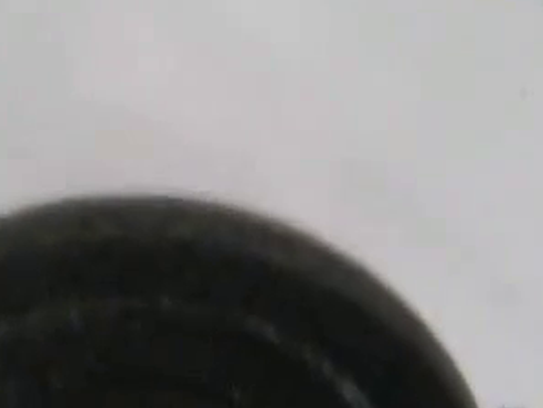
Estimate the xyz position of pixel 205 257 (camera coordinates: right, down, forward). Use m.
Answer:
(-0.006, 0.005, 0.085)

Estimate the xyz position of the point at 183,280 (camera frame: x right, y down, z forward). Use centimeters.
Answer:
(-0.8, 0.7, 8.5)

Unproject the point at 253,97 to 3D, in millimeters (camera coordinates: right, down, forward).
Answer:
(-3, -19, 167)

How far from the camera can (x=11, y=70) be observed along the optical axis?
15.5 cm

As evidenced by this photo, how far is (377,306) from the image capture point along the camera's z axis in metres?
0.092

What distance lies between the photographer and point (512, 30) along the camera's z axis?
0.176 meters

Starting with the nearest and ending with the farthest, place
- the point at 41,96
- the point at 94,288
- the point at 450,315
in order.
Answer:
the point at 94,288 < the point at 41,96 < the point at 450,315

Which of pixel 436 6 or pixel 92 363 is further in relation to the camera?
pixel 436 6

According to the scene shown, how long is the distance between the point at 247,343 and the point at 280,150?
8.7 cm

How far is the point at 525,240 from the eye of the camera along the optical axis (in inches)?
7.43

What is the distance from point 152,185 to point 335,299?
0.083 meters

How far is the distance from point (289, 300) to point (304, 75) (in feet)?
0.286

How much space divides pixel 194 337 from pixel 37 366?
0.015 meters

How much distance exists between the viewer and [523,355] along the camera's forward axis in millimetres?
195

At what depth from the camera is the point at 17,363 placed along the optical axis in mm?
83

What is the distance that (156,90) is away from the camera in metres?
0.162

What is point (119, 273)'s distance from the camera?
8.3cm

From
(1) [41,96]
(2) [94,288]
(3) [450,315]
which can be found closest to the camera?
(2) [94,288]

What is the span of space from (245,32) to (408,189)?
45 mm

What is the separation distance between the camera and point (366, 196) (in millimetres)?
178

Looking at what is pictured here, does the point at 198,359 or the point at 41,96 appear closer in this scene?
the point at 198,359

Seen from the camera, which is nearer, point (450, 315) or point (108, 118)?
point (108, 118)
